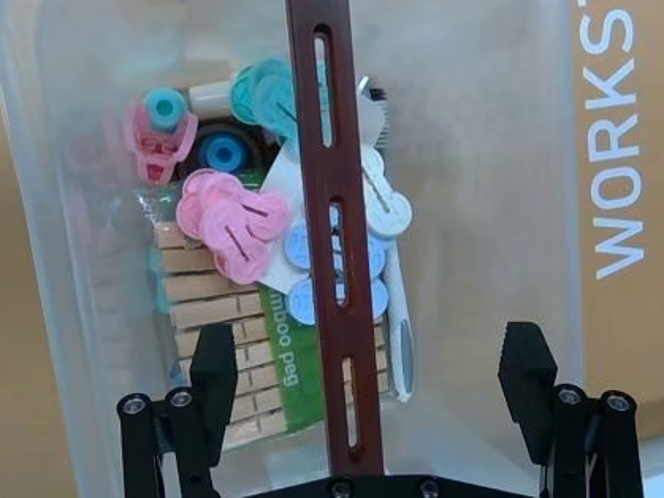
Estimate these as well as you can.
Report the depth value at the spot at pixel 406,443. 401 millimetres
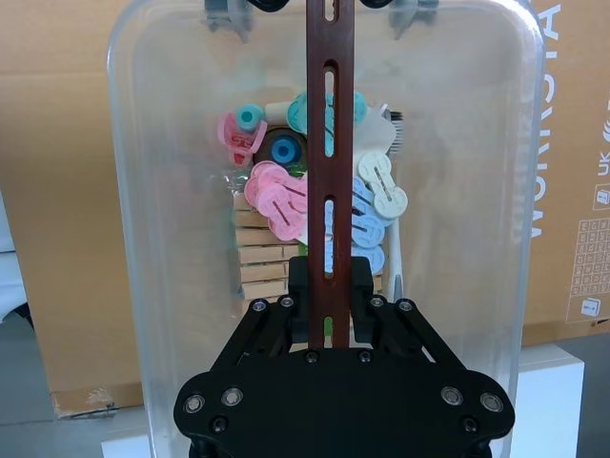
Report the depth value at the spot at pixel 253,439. 97 millimetres
